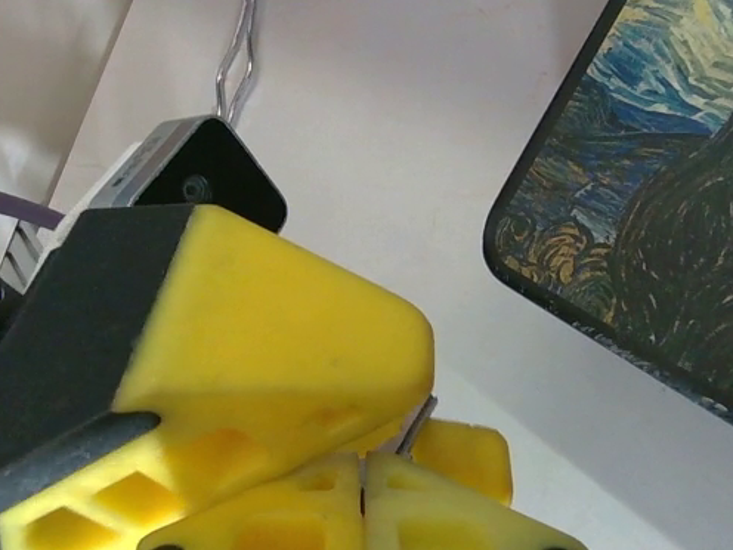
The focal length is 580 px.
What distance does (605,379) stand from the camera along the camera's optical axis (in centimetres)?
21.0

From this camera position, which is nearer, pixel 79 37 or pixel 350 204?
pixel 350 204

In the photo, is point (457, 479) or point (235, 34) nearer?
point (457, 479)

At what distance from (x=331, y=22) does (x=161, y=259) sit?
0.990ft

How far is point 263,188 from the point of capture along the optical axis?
0.176 meters

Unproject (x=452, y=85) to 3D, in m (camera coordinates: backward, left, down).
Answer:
(-0.277, -0.041, -0.091)

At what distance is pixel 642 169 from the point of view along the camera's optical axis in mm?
132

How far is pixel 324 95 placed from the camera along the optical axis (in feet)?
1.095

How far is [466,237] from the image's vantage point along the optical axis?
0.844ft

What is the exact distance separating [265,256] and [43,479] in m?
0.038

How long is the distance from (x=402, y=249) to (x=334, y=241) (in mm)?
45

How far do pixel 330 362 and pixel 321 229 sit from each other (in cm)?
24.6

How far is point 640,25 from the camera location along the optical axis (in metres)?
0.138

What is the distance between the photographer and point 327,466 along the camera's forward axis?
85mm

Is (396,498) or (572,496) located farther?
(572,496)

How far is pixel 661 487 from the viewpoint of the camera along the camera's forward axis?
0.634ft

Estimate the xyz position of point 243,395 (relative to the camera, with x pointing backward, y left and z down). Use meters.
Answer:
(-0.067, 0.014, 0.014)

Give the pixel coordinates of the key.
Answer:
(417, 419)
